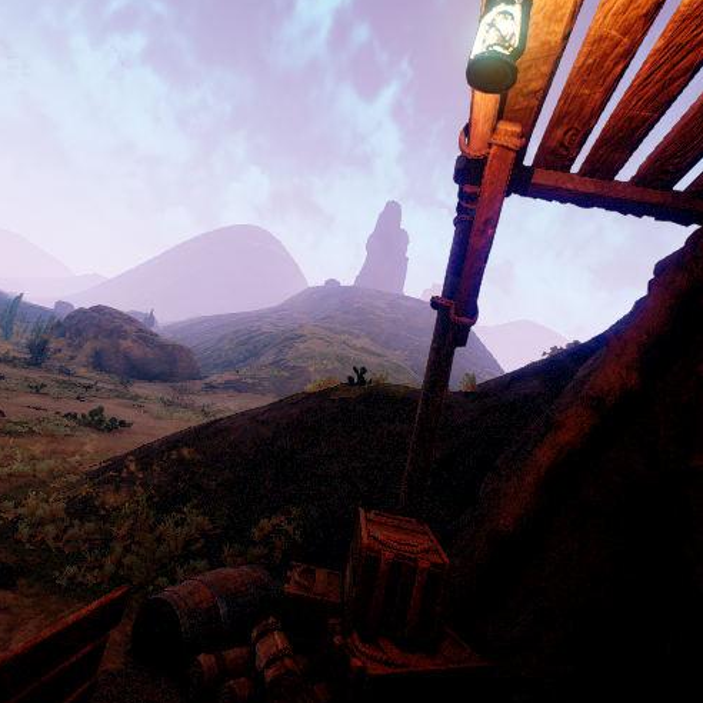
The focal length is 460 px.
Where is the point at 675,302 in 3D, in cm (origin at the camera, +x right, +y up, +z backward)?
(311, 48, -414)

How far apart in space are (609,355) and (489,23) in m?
3.34

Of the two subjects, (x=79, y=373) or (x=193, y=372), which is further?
(x=193, y=372)

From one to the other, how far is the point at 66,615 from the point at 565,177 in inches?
233

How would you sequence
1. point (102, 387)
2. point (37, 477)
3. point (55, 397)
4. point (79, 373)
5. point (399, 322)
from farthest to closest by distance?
point (399, 322), point (79, 373), point (102, 387), point (55, 397), point (37, 477)

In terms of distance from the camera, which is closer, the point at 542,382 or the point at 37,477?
the point at 542,382

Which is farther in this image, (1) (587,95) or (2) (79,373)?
(2) (79,373)

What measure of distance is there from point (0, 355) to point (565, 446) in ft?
94.3

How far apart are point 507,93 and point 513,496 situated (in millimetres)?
3389

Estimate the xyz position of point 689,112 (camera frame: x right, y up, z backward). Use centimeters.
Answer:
(235, 166, -287)

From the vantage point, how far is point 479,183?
388cm

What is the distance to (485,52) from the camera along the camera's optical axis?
1874mm

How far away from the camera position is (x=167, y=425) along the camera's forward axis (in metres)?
17.6

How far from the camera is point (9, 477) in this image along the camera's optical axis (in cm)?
797

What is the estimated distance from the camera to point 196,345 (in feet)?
227

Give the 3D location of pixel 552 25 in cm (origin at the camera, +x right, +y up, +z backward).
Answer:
(120, 195, -248)

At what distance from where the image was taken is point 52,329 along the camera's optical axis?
27473 mm

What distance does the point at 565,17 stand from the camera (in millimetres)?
2414

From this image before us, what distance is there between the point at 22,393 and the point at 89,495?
12481 millimetres

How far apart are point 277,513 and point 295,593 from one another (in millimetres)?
2264

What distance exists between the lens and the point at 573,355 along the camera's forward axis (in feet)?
24.3

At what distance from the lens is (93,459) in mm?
9980

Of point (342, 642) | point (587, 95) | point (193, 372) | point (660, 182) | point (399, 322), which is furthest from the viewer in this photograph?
point (399, 322)
